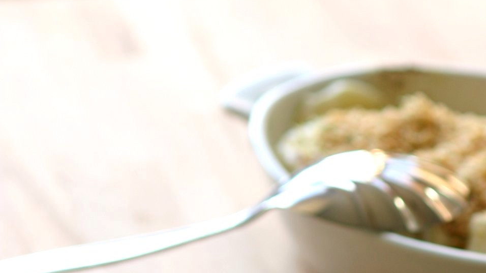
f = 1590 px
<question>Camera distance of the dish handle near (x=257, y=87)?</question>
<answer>103.4 cm</answer>
